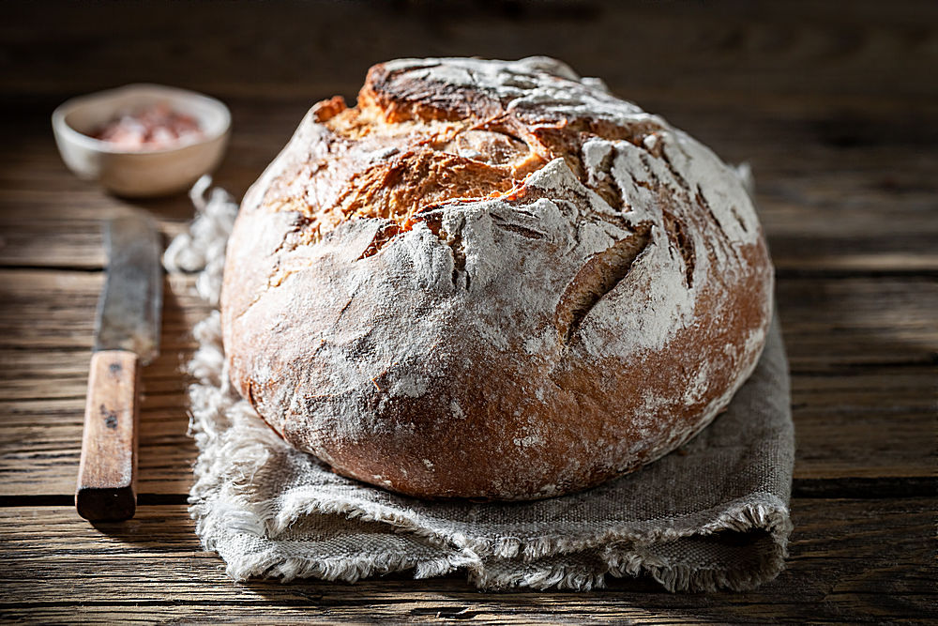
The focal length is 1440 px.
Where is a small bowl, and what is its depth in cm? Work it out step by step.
Position in the image: (141, 162)
Opposite edges: (56, 138), (227, 142)
Apparent size = √((227 − 56)² + (142 − 138)²) = 171 px
Real size ≈ 10.4 cm
Depth = focal length × real size ÷ apparent size = 1440 × 10.4 ÷ 171 = 87.6 cm
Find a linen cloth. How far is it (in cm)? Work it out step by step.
Position in the image: (488, 542)
Opposite edges: (197, 443), (788, 532)
Apparent size = √((788 − 197)² + (532 − 443)²) = 598 px
Real size ≈ 26.1 cm
Depth = focal length × real size ÷ apparent size = 1440 × 26.1 ÷ 598 = 62.8 cm
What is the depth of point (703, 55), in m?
1.18
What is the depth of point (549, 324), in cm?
60.4
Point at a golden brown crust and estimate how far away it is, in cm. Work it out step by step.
Position in the image: (492, 284)
Opposite edges: (226, 284), (770, 281)
Apparent size = √((770 − 226)² + (284 − 281)²) = 544 px
Real size ≈ 23.7 cm
Depth = focal length × real size ÷ apparent size = 1440 × 23.7 ÷ 544 = 62.7 cm
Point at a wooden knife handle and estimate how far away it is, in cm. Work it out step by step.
Position in the image: (109, 438)
Opposite edges: (103, 519), (116, 350)
Apparent size = √((116 − 103)² + (519 − 350)²) = 169 px
Real size ≈ 7.5 cm
Depth = focal length × real size ÷ apparent size = 1440 × 7.5 ÷ 169 = 63.9 cm
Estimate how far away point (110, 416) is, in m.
0.65
